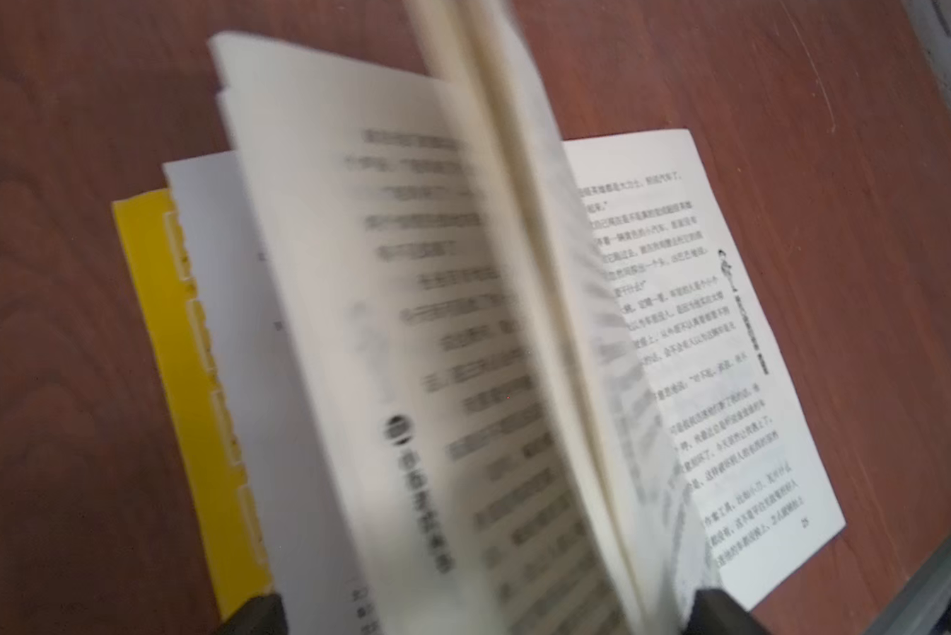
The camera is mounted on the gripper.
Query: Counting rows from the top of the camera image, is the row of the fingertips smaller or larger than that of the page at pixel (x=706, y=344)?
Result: Larger.
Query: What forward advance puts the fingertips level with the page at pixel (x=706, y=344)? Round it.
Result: 15 cm.
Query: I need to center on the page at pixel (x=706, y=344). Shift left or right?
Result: Right.
